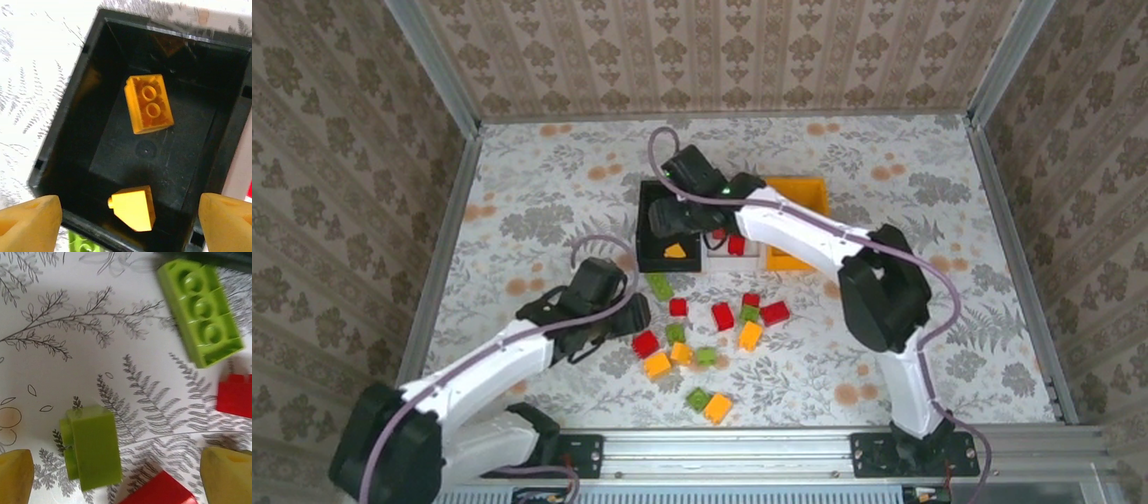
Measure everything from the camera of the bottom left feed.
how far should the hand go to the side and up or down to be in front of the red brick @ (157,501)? right 21 mm and down 43 mm
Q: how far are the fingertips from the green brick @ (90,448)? 15 mm
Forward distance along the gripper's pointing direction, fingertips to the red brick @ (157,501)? 13 mm
